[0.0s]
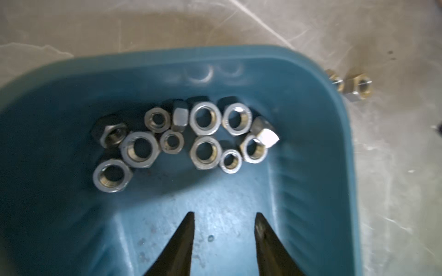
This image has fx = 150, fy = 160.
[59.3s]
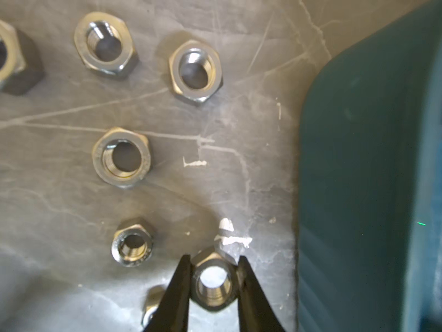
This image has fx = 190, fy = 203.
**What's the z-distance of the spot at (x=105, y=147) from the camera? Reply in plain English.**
The camera is 78 mm from the spot at (x=105, y=147).

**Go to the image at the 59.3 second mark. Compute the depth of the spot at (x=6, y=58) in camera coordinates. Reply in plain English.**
It's about 71 mm away.

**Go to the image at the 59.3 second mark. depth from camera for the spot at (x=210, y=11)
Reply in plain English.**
Its depth is about 91 mm.

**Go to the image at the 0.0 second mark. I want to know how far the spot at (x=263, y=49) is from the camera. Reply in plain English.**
Maybe 69 mm.

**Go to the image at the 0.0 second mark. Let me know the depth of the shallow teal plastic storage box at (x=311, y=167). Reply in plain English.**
109 mm from the camera.

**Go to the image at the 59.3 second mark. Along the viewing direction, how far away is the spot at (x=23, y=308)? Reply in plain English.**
It's 87 mm away.

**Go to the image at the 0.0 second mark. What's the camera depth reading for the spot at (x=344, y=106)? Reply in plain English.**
I'd estimate 81 mm.

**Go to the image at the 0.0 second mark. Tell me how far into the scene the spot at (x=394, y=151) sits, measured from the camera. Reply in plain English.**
190 mm or so.

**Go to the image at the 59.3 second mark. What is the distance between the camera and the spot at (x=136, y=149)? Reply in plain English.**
Maybe 89 mm.

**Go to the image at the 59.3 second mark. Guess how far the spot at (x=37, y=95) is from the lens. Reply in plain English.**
76 mm, roughly.

